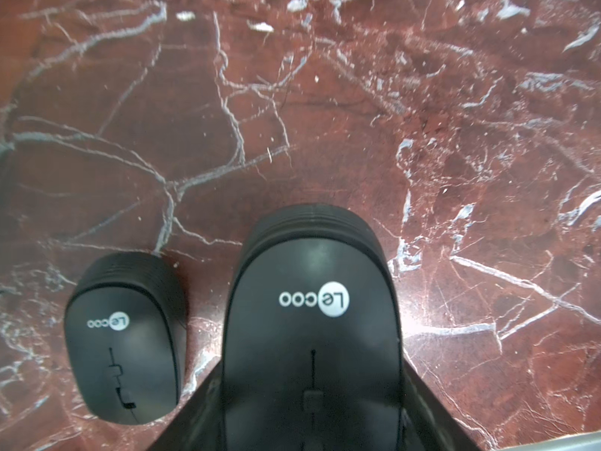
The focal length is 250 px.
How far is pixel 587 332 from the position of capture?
0.187 metres

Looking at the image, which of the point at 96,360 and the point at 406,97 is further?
the point at 406,97

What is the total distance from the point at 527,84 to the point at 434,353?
199 mm

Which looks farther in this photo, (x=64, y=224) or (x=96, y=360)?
(x=64, y=224)

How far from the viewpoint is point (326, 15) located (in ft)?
0.564

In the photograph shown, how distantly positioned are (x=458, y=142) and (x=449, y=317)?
0.392 ft

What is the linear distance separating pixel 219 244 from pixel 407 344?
0.148 m

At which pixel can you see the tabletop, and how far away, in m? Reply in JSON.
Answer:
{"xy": [458, 156], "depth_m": 0.179}

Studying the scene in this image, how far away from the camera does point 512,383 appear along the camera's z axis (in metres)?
0.184

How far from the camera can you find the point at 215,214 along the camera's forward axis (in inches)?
6.73

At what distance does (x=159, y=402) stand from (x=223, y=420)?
0.105 metres

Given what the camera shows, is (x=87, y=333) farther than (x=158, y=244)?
No

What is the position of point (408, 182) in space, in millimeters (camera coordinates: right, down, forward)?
(77, -29, 177)

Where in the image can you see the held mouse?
(313, 312)

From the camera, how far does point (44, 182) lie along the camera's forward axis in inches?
6.53

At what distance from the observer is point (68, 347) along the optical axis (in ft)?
0.467

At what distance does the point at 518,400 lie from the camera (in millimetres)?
185

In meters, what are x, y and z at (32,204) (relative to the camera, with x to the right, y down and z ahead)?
(-0.168, -0.012, 0.166)

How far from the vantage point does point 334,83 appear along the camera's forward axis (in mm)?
173
